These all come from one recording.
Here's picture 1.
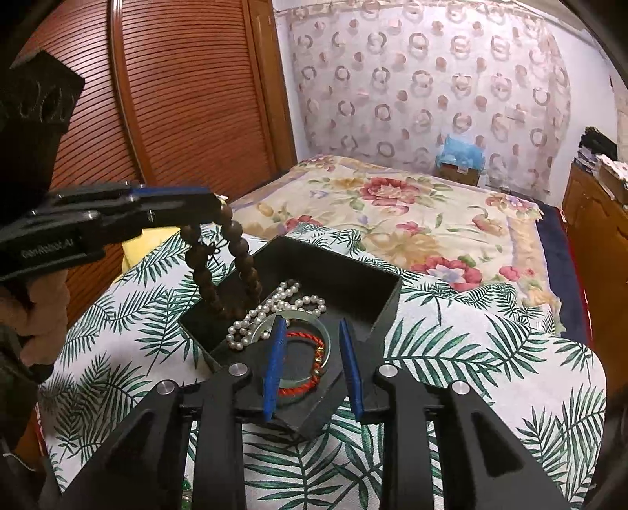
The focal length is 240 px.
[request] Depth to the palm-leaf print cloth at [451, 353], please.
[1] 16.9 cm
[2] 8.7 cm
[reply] [1]
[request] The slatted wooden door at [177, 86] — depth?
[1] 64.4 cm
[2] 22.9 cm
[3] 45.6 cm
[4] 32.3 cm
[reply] [1]
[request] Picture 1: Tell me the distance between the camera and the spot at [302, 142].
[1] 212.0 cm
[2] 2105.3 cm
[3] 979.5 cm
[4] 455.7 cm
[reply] [1]
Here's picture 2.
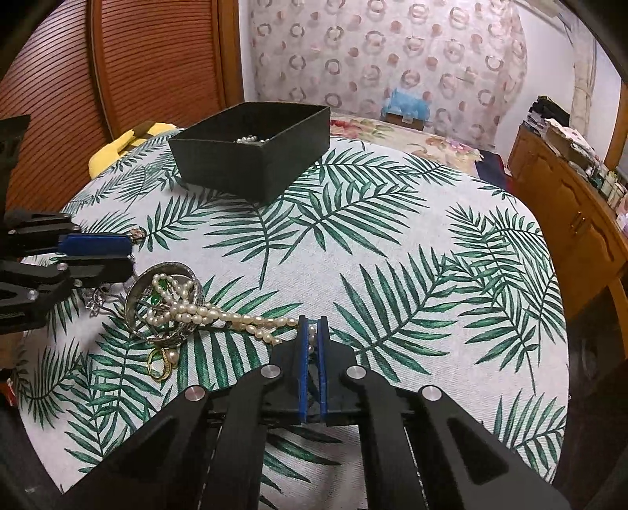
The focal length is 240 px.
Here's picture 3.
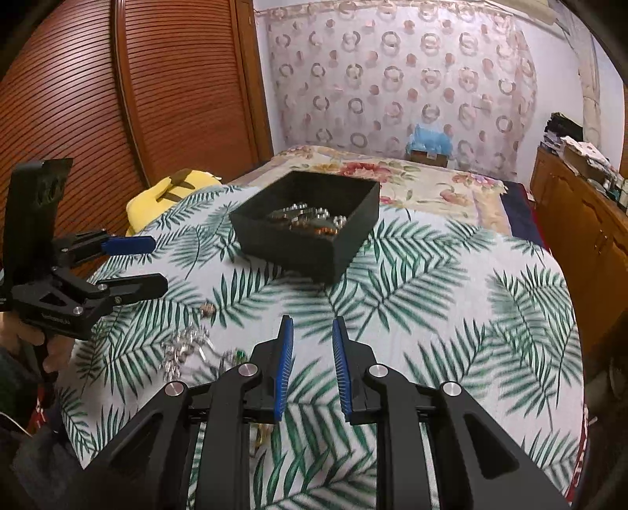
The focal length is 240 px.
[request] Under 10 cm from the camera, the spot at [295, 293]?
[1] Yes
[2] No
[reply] [2]
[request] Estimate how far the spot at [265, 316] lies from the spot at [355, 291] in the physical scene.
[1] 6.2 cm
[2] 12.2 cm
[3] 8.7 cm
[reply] [3]
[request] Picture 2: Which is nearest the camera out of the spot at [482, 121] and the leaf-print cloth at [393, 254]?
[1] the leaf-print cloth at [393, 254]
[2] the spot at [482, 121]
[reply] [1]
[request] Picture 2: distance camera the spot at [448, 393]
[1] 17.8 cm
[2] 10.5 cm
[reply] [2]
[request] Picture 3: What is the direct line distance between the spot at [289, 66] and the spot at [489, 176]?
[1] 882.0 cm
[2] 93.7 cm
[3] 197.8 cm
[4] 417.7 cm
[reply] [3]
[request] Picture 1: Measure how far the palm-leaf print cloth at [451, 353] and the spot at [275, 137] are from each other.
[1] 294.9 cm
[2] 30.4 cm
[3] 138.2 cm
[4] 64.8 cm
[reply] [3]
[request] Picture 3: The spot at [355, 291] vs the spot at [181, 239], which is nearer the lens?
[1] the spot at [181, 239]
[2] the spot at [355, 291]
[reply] [2]
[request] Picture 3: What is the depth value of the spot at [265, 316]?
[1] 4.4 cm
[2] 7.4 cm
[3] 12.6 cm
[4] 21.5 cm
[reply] [4]
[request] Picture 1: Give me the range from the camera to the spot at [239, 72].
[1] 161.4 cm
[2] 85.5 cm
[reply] [2]
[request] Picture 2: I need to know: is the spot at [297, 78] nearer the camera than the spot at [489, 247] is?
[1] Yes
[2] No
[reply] [2]
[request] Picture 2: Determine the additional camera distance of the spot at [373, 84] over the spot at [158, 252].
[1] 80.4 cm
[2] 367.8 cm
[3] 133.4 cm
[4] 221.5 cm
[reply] [3]
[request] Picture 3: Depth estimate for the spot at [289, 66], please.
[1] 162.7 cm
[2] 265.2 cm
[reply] [1]
